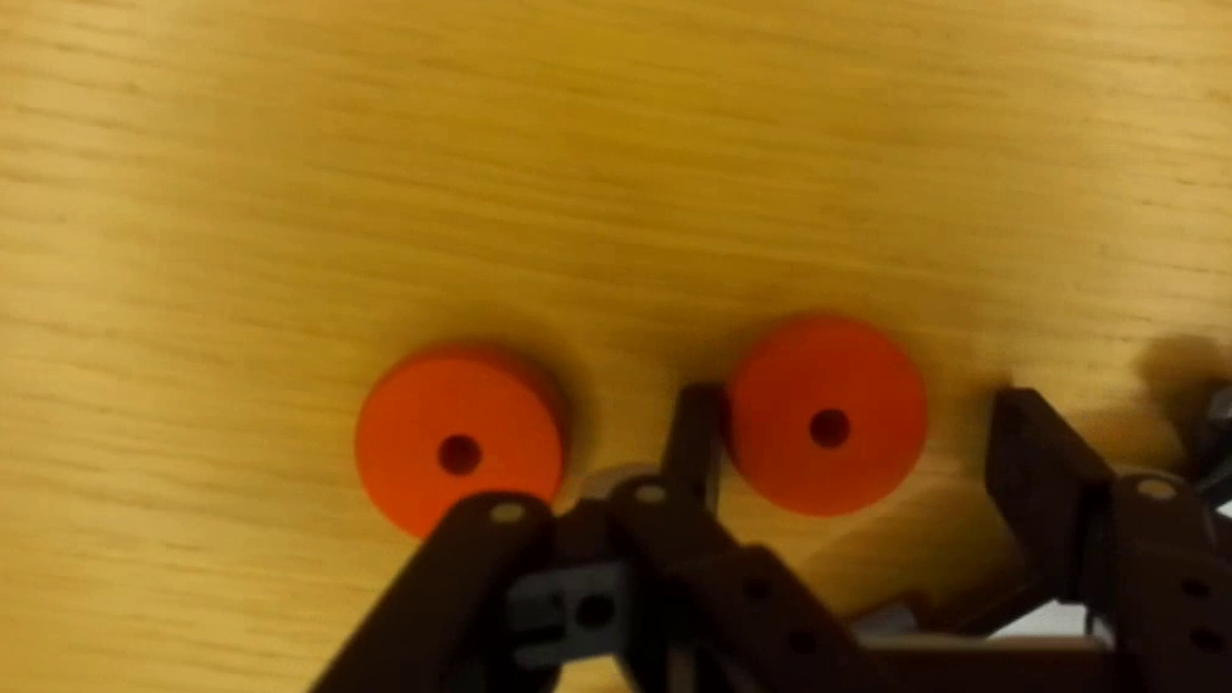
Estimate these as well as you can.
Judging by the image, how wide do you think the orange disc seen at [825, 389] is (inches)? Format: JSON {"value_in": 1.3}
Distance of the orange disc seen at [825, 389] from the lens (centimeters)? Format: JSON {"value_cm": 15.0}
